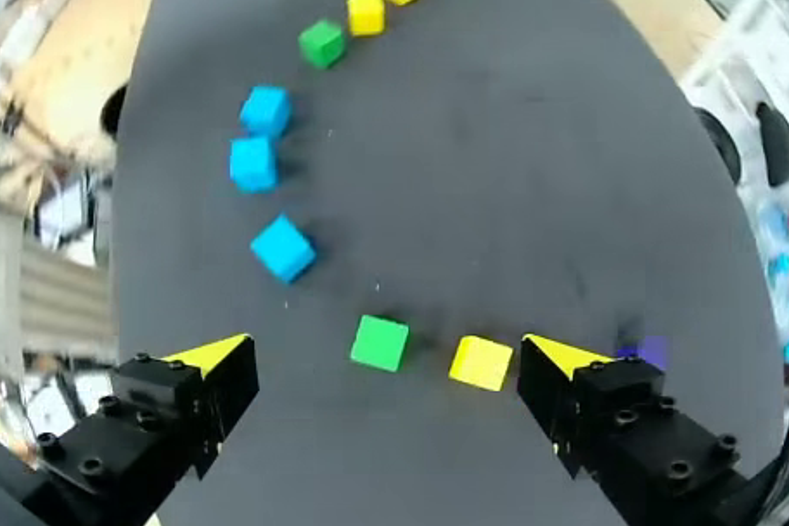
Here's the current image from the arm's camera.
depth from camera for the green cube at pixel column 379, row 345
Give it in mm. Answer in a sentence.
Relative to the camera, the green cube at pixel column 379, row 345 sits at a depth of 215 mm.
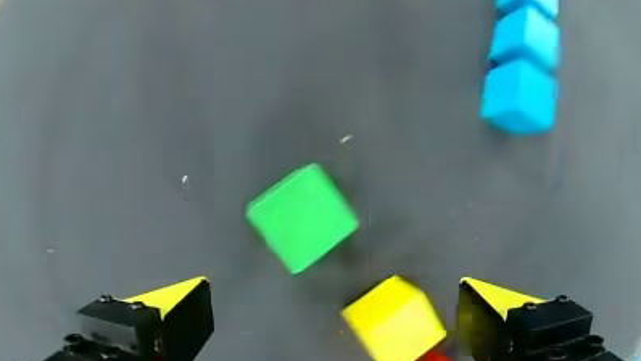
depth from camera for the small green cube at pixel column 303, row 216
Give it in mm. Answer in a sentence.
Relative to the camera, the small green cube at pixel column 303, row 216 sits at a depth of 122 mm.
